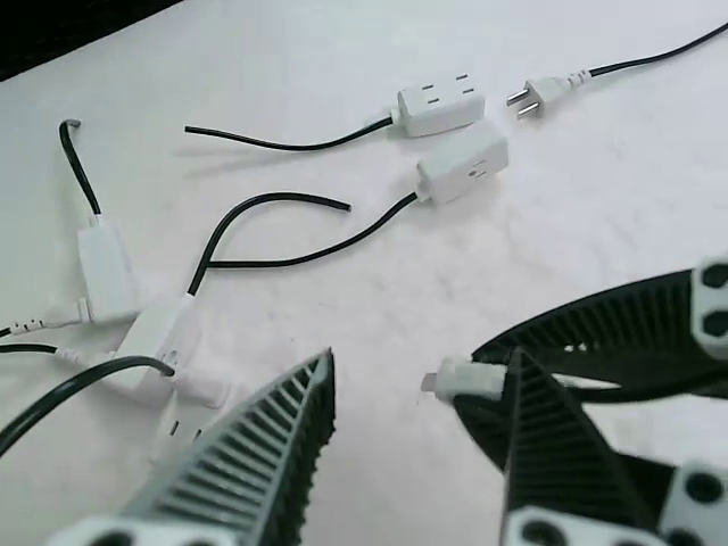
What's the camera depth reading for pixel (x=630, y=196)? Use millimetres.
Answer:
259 mm or so.
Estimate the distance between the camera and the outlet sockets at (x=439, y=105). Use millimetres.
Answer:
It's 279 mm away.
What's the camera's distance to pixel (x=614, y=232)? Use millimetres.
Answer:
About 253 mm from the camera.
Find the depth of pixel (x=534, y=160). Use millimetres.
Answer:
I'd say 270 mm.
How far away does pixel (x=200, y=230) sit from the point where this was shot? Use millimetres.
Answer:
The camera is 270 mm from pixel (x=200, y=230).
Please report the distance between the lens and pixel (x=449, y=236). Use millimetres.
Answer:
About 259 mm from the camera.
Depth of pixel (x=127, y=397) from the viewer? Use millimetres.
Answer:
Roughly 243 mm.
